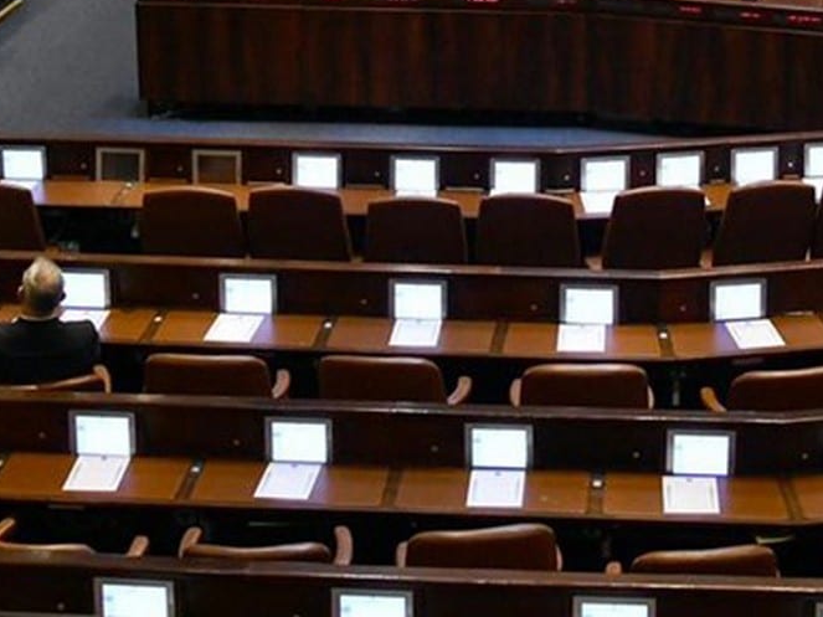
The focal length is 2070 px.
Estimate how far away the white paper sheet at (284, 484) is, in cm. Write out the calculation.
Opposite edges: (254, 496), (323, 467)
Actual size ≈ 24.5 cm
Size in pixels = √((323 − 254)² + (496 − 467)²) = 75 px
Depth = focal length × actual size ÷ size in pixels = 2070 × 24.5 ÷ 75 = 676.2 cm
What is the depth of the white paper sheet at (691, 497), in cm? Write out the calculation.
Opposite edges: (661, 495), (720, 495)
Actual size ≈ 18.8 cm
Size in pixels = 720 − 661 = 59 px
Depth = focal length × actual size ÷ size in pixels = 2070 × 18.8 ÷ 59 = 659.6 cm
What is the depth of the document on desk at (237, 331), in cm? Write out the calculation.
Opposite edges: (203, 339), (264, 316)
Actual size ≈ 25.5 cm
Size in pixels = √((264 − 203)² + (339 − 316)²) = 65 px
Depth = focal length × actual size ÷ size in pixels = 2070 × 25.5 ÷ 65 = 812.1 cm
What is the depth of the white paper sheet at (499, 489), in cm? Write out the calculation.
Opposite edges: (467, 488), (525, 489)
Actual size ≈ 18.6 cm
Size in pixels = √((525 − 467)² + (489 − 488)²) = 58 px
Depth = focal length × actual size ÷ size in pixels = 2070 × 18.6 ÷ 58 = 663.8 cm
